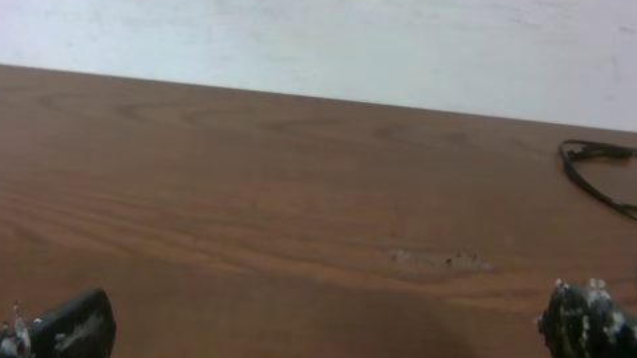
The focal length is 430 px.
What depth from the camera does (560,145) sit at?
52.6 cm

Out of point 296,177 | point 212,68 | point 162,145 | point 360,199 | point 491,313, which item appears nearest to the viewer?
point 491,313

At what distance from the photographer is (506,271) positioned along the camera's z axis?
0.341 m

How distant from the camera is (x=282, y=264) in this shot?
13.24 inches

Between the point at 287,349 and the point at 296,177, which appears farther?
the point at 296,177

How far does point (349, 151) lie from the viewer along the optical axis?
0.489m

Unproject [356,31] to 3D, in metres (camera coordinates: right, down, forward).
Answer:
(0.050, -0.195, 0.565)

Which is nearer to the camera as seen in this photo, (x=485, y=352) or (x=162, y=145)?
(x=485, y=352)

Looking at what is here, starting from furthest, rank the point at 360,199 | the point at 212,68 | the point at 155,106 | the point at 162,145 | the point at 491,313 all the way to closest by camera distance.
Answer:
the point at 212,68, the point at 155,106, the point at 162,145, the point at 360,199, the point at 491,313

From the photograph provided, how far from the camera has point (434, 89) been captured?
0.590 metres

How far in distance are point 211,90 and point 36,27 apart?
0.278m

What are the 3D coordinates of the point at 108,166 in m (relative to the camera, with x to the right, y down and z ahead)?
(-0.215, -0.013, 0.440)

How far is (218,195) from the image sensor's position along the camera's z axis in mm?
408

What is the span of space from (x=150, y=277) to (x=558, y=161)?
1.476 ft

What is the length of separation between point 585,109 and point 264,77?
1.453 ft

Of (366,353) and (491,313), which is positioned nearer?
(366,353)

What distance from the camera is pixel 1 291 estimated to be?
301 mm

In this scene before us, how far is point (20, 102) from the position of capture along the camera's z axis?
21.74 inches

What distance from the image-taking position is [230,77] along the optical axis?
0.624 metres

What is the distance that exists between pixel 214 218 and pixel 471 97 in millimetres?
397

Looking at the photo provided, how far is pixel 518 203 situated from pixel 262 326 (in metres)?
0.278

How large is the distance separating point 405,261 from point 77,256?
25.7 centimetres

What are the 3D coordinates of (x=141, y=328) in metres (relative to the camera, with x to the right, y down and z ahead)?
(-0.116, 0.098, 0.282)
